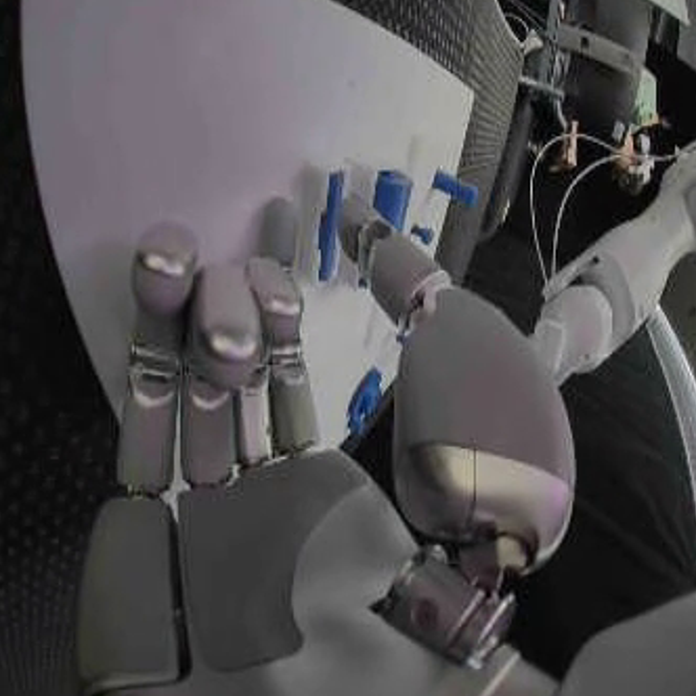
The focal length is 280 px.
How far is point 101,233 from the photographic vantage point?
2.53 inches

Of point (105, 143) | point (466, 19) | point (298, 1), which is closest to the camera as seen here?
point (105, 143)

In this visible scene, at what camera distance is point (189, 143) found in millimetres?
75

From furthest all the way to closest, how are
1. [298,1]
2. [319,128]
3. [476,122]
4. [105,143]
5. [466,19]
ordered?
1. [476,122]
2. [466,19]
3. [319,128]
4. [298,1]
5. [105,143]

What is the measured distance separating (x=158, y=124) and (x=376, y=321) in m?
0.24

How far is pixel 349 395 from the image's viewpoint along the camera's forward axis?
0.33 meters

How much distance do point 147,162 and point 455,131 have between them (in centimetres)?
30.3

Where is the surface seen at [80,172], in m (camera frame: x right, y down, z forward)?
(-0.078, -0.038, 0.051)

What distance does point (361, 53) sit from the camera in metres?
0.11

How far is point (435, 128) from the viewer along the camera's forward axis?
8.45 inches

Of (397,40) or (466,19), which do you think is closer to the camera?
(397,40)

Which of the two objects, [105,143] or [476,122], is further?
[476,122]

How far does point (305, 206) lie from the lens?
0.14 m

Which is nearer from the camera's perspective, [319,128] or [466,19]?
[319,128]

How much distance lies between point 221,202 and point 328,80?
70 mm

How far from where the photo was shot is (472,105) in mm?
284

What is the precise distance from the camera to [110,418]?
9.9cm

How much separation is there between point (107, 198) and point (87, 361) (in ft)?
0.18

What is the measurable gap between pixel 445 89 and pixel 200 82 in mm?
228

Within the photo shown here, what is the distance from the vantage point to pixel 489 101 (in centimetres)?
33.7

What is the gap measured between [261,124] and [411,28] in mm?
136

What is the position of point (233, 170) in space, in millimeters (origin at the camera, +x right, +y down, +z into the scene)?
(-45, -55, 94)

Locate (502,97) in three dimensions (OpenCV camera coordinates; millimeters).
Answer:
(299, -353, 391)
